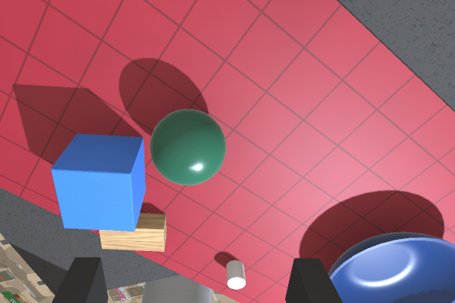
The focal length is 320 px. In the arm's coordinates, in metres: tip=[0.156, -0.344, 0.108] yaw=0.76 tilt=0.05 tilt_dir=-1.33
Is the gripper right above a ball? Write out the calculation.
Ball: at (188, 147)
Where the gripper would land: (200, 148)
Error right in the image ≈ -0.008 m
Error up in the image ≈ 0.001 m
Image right, in the arm's axes = (cos(yaw), sin(yaw)) = (cos(0.76), sin(0.76)) = (0.725, 0.689)
Image up, in the arm's axes = (-sin(yaw), cos(yaw)) = (-0.689, 0.725)
Move = error right * image right + error up * image up = -0.008 * (0.725, 0.689) + 0.001 * (-0.689, 0.725) = (-0.006, -0.005) m
Goal = tip + move = (0.156, -0.344) + (-0.006, -0.005) = (0.150, -0.349) m
Distance to move = sqrt((-0.006)^2 + (-0.005)^2) = 0.008 m
Lined up (within 0.02 m)? 0.008 < 0.02, so yes
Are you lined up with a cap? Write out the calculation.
Cap: at (235, 275)
Where the gripper would land: (200, 148)
Error right in the image ≈ 0.035 m
Error up in the image ≈ -0.150 m
Image right, in the arm's axes = (cos(yaw), sin(yaw)) = (cos(0.76), sin(0.76)) = (0.725, 0.689)
Image up, in the arm's axes = (-sin(yaw), cos(yaw)) = (-0.689, 0.725)
Move = error right * image right + error up * image up = 0.035 * (0.725, 0.689) + (-0.150) * (-0.689, 0.725) = (0.129, -0.085) m
Goal = tip + move = (0.156, -0.344) + (0.129, -0.085) = (0.285, -0.429) m
Distance to move = sqrt(0.129^2 + (-0.085)^2) = 0.154 m
Lined up (within 0.02 m)? 0.154 >= 0.02, so no
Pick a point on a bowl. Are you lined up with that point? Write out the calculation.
Bowl: at (401, 278)
Where the gripper would land: (200, 148)
Error right in the image ≈ 0.199 m
Error up in the image ≈ -0.166 m
Image right, in the arm's axes = (cos(yaw), sin(yaw)) = (cos(0.76), sin(0.76)) = (0.725, 0.689)
Image up, in the arm's axes = (-sin(yaw), cos(yaw)) = (-0.689, 0.725)
Move = error right * image right + error up * image up = 0.199 * (0.725, 0.689) + (-0.166) * (-0.689, 0.725) = (0.259, 0.017) m
Goal = tip + move = (0.156, -0.344) + (0.259, 0.017) = (0.415, -0.327) m
Distance to move = sqrt(0.259^2 + 0.017^2) = 0.260 m
Lined up (within 0.02 m)? 0.260 >= 0.02, so no
